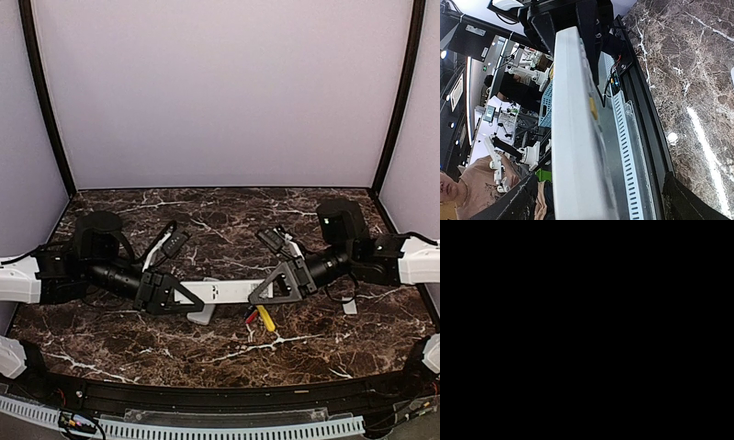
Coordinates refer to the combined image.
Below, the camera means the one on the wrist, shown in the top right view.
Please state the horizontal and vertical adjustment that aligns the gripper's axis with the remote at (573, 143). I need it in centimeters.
Roughly 1.1 centimetres to the left and 3.9 centimetres up.
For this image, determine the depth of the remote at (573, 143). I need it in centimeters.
Close to 7.1 centimetres.
